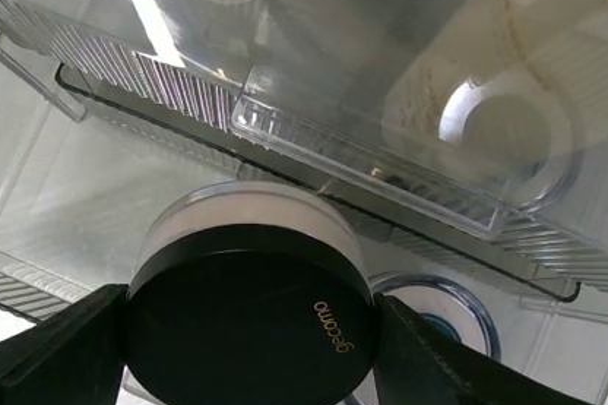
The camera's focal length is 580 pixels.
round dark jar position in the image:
(x=249, y=315)
